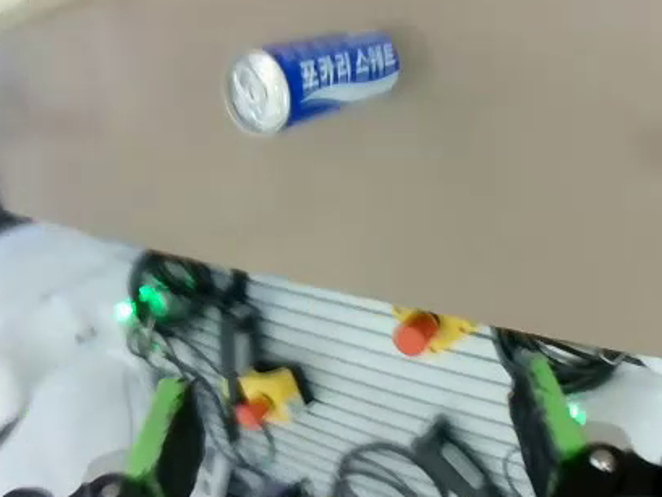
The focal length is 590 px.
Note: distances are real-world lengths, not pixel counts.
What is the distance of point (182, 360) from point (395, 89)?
654 mm

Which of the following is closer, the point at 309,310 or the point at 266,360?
the point at 309,310

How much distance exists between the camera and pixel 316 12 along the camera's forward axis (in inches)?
17.02

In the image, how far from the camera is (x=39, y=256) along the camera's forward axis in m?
1.747

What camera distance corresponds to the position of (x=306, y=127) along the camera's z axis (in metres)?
0.480

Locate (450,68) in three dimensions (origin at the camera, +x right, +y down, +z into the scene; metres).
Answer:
(0.084, -0.127, 0.388)

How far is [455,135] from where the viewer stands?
407 millimetres

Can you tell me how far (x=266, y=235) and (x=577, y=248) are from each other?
0.954 ft

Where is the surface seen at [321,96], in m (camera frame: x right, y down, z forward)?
(-0.006, -0.090, 0.336)

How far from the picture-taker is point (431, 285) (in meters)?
0.469

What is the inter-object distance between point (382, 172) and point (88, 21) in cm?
41.2

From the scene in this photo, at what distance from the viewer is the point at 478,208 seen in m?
0.417

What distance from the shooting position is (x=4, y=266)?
165.4 cm

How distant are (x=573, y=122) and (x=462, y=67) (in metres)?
0.087

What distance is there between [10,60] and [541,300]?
0.782 metres

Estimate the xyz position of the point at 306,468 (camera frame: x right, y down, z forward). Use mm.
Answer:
(-43, 365, 914)

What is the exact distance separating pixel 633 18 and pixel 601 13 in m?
0.021

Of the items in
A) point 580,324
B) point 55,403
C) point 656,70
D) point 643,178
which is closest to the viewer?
point 656,70

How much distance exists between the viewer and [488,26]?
1.184ft

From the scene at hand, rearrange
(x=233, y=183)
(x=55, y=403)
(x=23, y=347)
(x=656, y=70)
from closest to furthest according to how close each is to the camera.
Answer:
1. (x=656, y=70)
2. (x=233, y=183)
3. (x=23, y=347)
4. (x=55, y=403)

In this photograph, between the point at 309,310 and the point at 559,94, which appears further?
the point at 309,310

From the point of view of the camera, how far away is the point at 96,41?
1.978 feet

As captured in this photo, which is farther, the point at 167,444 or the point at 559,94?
the point at 559,94
